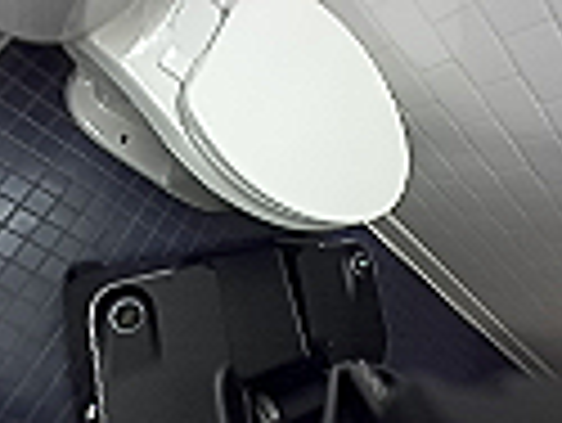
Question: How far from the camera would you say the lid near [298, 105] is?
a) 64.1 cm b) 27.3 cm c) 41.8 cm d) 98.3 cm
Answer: a

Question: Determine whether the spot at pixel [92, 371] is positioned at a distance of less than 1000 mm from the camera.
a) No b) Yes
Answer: b

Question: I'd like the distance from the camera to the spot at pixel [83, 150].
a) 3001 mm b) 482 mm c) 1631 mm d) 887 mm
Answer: d

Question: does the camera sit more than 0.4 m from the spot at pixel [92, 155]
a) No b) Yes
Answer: b

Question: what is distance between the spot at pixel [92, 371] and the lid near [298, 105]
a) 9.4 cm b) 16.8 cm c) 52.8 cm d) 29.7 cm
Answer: c

